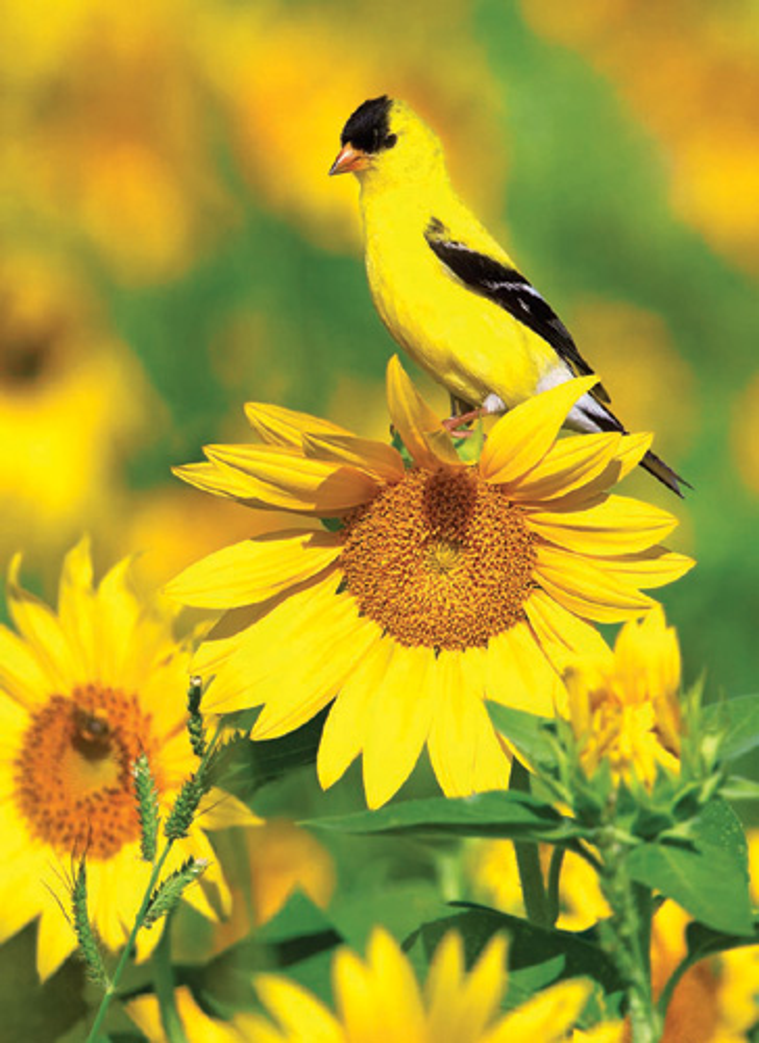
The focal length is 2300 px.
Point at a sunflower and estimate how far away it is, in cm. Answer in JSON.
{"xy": [420, 580], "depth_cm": 61.7}
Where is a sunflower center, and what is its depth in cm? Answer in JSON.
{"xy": [441, 560], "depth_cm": 61.4}
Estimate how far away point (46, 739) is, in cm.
64.0
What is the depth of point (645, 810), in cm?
48.6
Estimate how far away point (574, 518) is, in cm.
60.3
